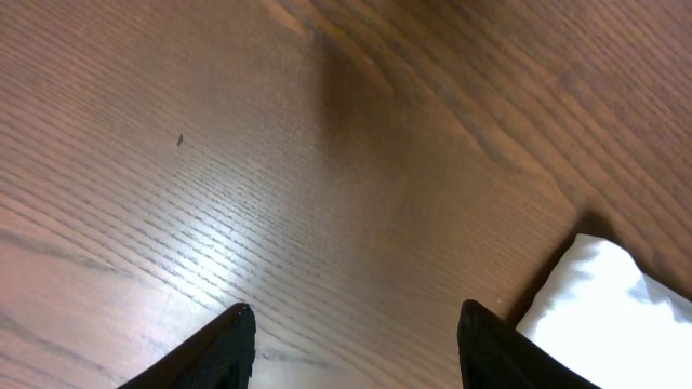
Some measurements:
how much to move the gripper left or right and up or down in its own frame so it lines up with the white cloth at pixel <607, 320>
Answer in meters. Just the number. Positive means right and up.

(+0.204, -0.137)

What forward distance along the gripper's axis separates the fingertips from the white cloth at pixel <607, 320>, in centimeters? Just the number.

13.2

